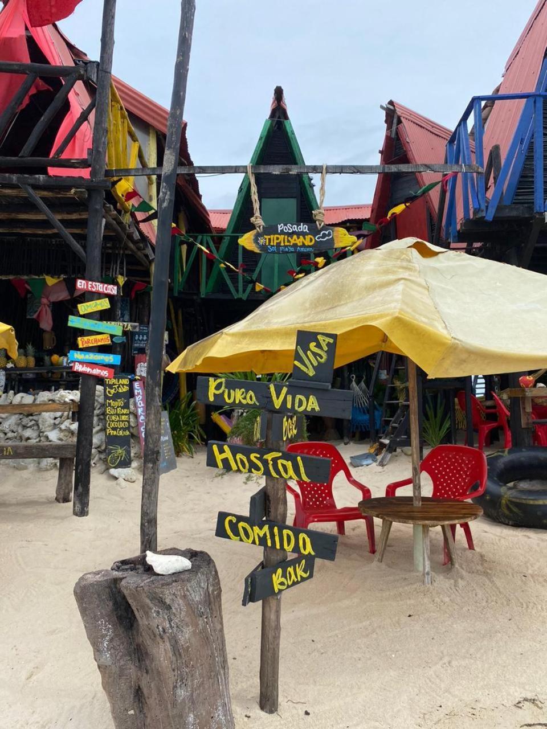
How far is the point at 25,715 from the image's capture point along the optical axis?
2949 mm

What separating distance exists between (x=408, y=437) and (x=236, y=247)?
5.99 metres

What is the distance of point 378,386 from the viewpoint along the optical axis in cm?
1088

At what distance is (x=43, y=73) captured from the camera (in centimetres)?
618

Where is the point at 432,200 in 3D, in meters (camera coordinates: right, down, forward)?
(3.22, -3.33, 11.03)

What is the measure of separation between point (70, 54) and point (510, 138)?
7361mm

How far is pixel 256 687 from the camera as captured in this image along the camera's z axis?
2998 millimetres

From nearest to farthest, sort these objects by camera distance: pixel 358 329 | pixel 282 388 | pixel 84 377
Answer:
pixel 282 388 < pixel 358 329 < pixel 84 377

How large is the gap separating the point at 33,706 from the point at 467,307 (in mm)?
3389

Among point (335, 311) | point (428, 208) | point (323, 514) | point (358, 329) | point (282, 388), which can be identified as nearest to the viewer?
point (282, 388)

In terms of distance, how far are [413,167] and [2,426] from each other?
729 cm

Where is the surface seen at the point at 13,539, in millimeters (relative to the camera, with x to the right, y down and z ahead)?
(-2670, 1803, 5586)

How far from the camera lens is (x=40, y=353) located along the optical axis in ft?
32.4

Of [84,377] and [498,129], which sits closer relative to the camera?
[84,377]

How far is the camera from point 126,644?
2539 mm

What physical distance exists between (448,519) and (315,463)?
1858 mm

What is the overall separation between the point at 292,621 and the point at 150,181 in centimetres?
983

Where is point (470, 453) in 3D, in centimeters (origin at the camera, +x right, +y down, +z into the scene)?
(183, 82, 502)

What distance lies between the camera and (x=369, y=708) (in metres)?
2.79

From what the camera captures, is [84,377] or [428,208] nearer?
[84,377]

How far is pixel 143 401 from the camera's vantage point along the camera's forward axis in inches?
341

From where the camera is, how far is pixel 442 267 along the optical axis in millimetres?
3727

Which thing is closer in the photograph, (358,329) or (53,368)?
(358,329)
